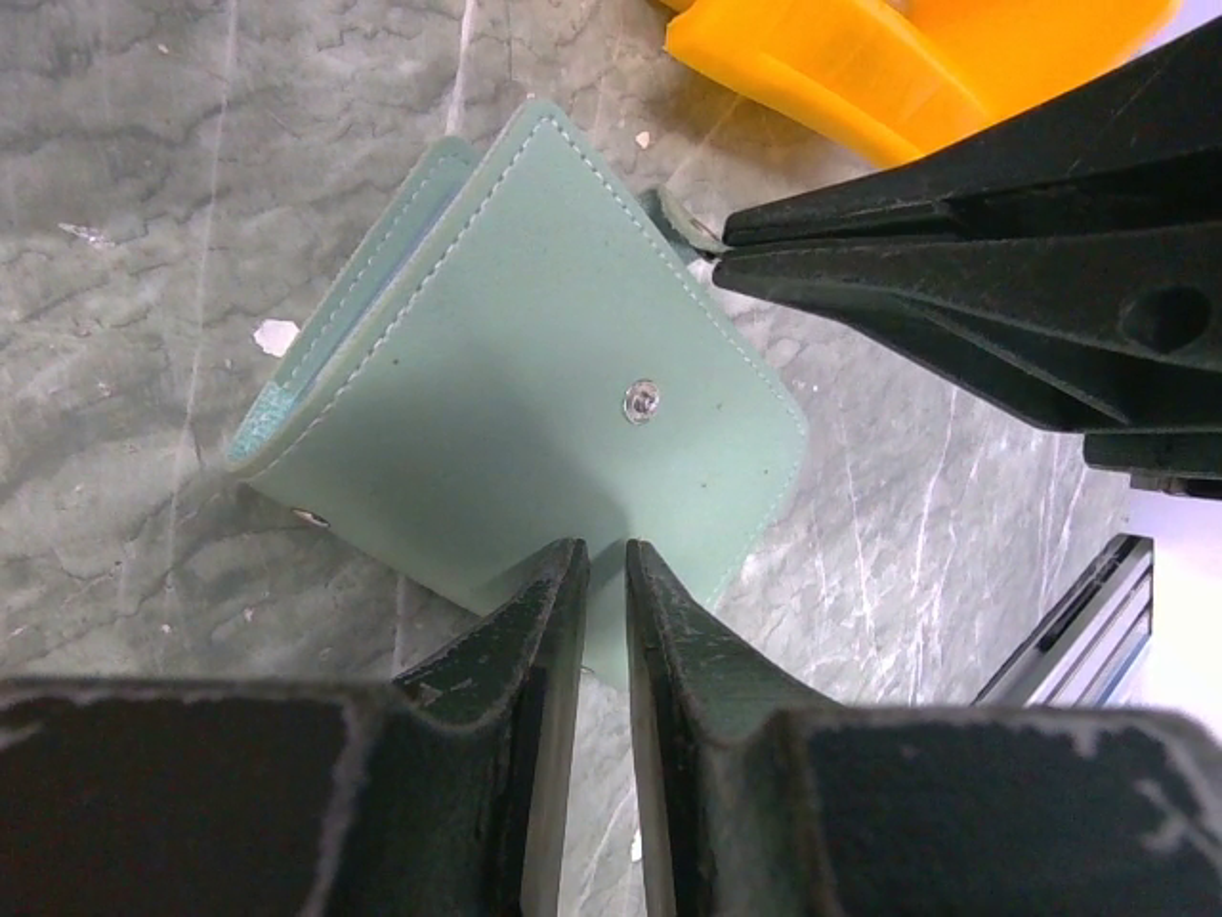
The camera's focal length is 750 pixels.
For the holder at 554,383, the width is 10.6 centimeters.
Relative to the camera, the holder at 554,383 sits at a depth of 13.4 centimeters.
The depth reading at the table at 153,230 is 11.4 centimeters.
